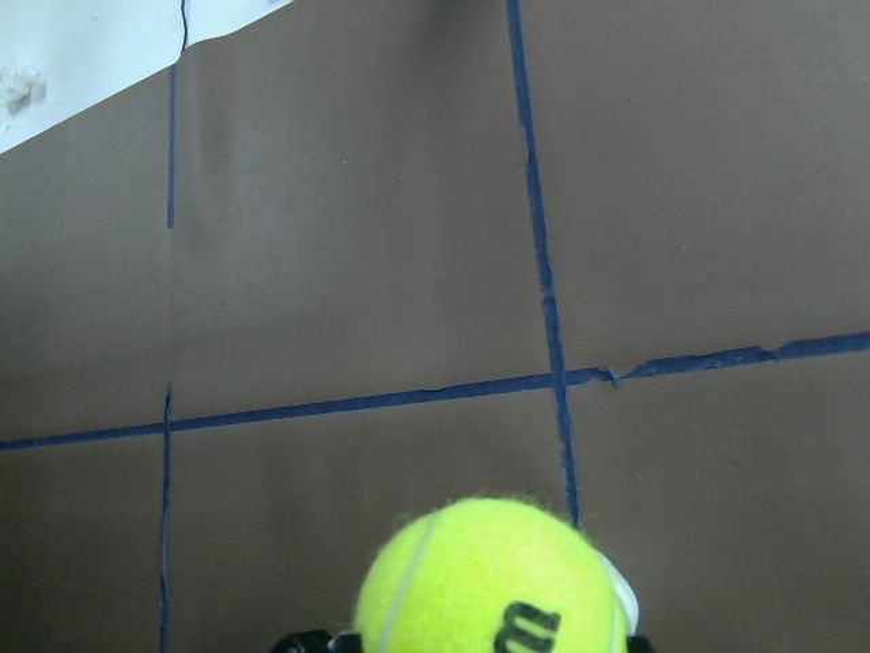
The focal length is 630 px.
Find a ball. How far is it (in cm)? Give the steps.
Pixel: (487, 574)
Edge pixels: (367, 575), (609, 575)
Size in the image = 609 - 367 = 242 px
Actual size: about 5.5 cm
Depth = focal length * actual size / size in the image = 630 * 5.5 / 242 = 14.3 cm
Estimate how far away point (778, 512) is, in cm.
35.7
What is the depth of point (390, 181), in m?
0.528
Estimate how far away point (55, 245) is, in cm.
76.6
